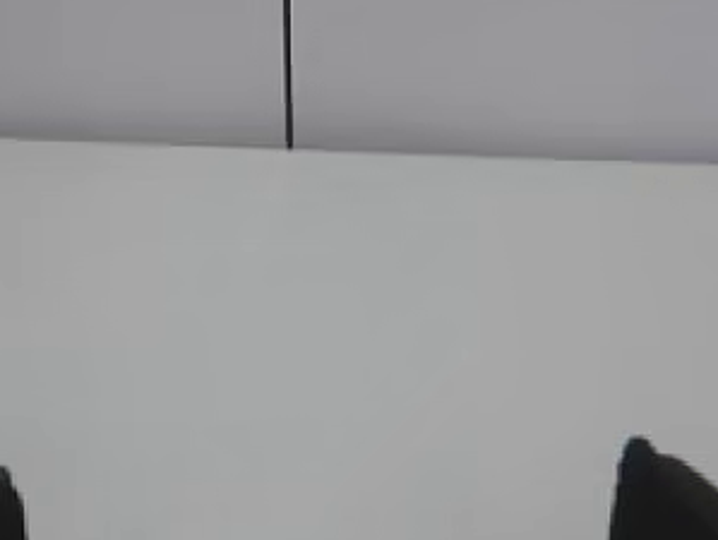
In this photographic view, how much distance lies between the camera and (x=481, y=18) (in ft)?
2.120

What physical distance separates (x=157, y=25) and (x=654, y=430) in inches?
13.94

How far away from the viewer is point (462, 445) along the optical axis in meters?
0.476

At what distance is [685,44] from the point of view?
0.649m

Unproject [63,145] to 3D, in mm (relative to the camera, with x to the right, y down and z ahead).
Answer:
(-173, -73, 688)

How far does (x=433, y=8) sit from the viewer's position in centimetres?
64.5

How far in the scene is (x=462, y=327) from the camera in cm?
54.4

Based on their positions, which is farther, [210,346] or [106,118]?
[106,118]

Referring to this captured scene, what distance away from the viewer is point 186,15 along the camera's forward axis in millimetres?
653

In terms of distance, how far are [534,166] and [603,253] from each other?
94mm

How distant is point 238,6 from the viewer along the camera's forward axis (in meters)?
0.649

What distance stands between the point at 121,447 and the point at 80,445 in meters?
0.017

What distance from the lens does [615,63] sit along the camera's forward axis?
65.7 cm

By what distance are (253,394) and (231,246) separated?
122 millimetres

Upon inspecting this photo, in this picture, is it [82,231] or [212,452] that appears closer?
[212,452]

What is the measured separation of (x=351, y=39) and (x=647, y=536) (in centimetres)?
56.8

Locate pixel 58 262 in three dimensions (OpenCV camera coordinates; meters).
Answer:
(-0.150, -0.004, 0.584)

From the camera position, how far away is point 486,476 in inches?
18.09

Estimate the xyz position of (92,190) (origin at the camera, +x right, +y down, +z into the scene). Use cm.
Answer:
(-14.7, -4.4, 64.6)

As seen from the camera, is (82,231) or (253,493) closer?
(253,493)

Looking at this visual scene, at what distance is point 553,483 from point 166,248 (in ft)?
0.795
